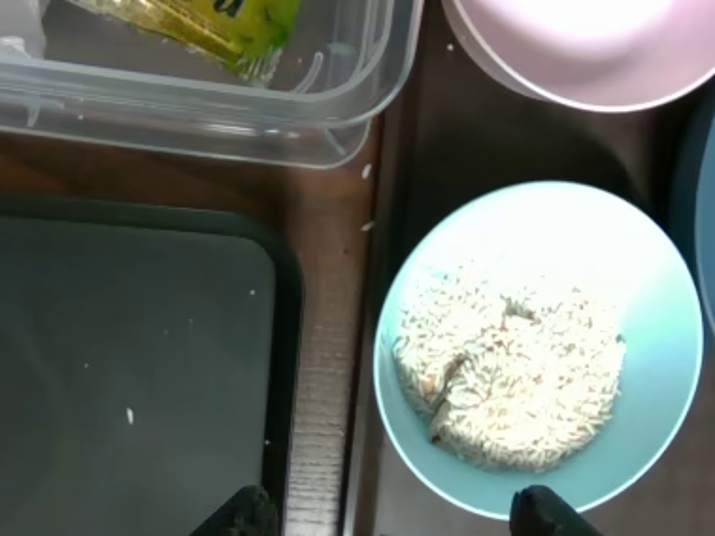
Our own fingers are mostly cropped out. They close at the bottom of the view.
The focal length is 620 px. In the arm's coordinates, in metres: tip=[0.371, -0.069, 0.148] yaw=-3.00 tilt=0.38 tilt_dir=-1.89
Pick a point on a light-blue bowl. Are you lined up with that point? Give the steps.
Light-blue bowl: at (563, 227)
Where the gripper would land: (319, 340)
Offset right in the picture ≈ 0.088 m
Offset up in the picture ≈ 0.046 m
Picture right, in the arm's axes = (cos(yaw), sin(yaw)) = (cos(-3.00), sin(-3.00)) = (-0.990, -0.141)
Picture up, in the arm's axes = (-sin(yaw), cos(yaw)) = (0.141, -0.990)
Move = offset right · picture right + offset up · picture up = 0.088 · (-0.990, -0.141) + 0.046 · (0.141, -0.990) = (-0.081, -0.058) m
Goal = tip + move = (0.371, -0.069) + (-0.081, -0.058) = (0.290, -0.127) m
Distance to move = √((-0.081)² + (-0.058)²) = 0.100 m
Lined up (within 0.02 m)? 0.100 ≥ 0.02, so no
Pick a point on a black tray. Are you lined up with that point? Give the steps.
Black tray: at (38, 346)
Where the gripper would land: (319, 340)
Offset right in the picture ≈ -0.106 m
Offset up in the picture ≈ -0.001 m
Picture right, in the arm's axes = (cos(yaw), sin(yaw)) = (cos(-3.00), sin(-3.00)) = (-0.990, -0.141)
Picture up, in the arm's axes = (-sin(yaw), cos(yaw)) = (0.141, -0.990)
Move = offset right · picture right + offset up · picture up = -0.106 · (-0.990, -0.141) + (-0.001) · (0.141, -0.990) = (0.105, 0.016) m
Goal = tip + move = (0.371, -0.069) + (0.105, 0.016) = (0.476, -0.053) m
Distance to move = √(0.105² + 0.016²) = 0.106 m
Lined up (within 0.02 m)? 0.106 ≥ 0.02, so no
